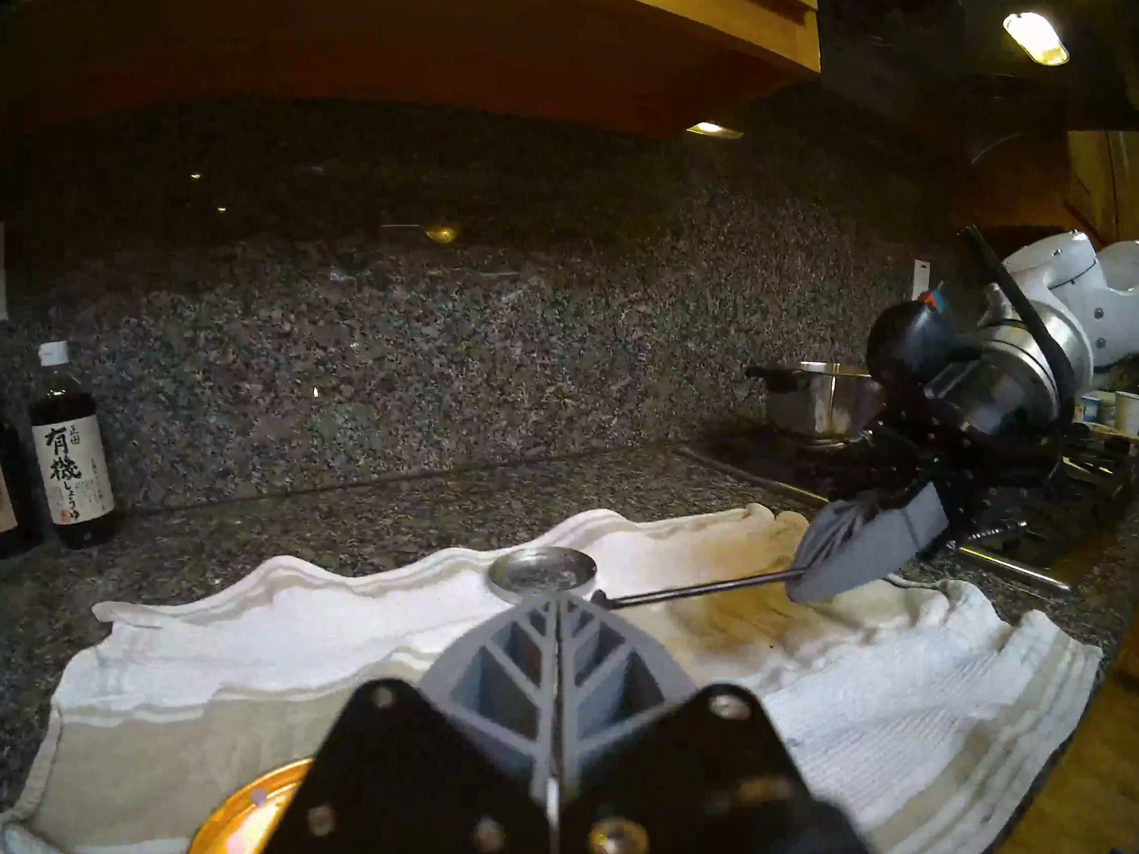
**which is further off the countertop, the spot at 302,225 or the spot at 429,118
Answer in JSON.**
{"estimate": "spot at 429,118"}

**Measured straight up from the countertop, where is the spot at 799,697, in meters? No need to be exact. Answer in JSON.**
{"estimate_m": 0.00}

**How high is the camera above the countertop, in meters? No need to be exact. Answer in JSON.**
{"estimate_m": 0.18}

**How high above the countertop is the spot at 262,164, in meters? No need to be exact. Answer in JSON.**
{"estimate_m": 0.38}

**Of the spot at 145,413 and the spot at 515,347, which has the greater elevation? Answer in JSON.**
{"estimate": "spot at 515,347"}

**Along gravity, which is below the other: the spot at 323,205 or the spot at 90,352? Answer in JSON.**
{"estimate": "spot at 90,352"}

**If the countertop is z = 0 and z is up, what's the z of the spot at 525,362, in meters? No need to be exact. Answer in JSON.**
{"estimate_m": 0.15}

